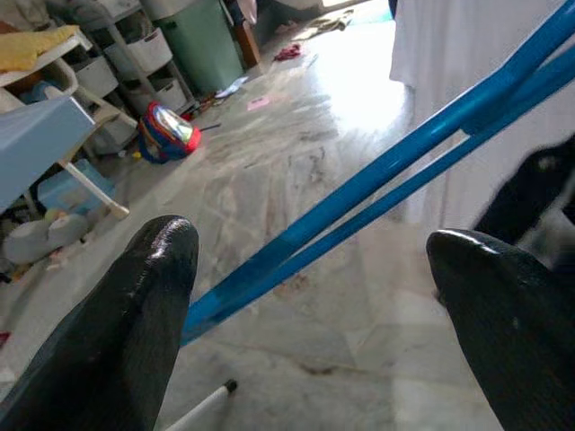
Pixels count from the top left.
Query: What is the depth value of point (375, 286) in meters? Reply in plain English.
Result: The distance between the lens and point (375, 286) is 0.988m.
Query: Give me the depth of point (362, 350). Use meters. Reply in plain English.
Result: The photo places point (362, 350) at a depth of 0.878m.
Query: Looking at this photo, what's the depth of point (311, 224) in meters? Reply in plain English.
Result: Along the camera's viewing axis, point (311, 224) is 0.127m out.
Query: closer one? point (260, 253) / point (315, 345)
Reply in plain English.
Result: For point (260, 253) versus point (315, 345), closer to the camera is point (260, 253).
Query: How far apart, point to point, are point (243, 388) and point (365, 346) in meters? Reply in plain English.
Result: Measured in 3D, the distance from point (243, 388) to point (365, 346) is 0.316m.
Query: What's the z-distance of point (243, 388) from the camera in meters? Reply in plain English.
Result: The distance from the camera to point (243, 388) is 0.898m.
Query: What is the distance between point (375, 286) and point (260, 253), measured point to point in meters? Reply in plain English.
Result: The real-world distance between point (375, 286) and point (260, 253) is approximately 0.906m.
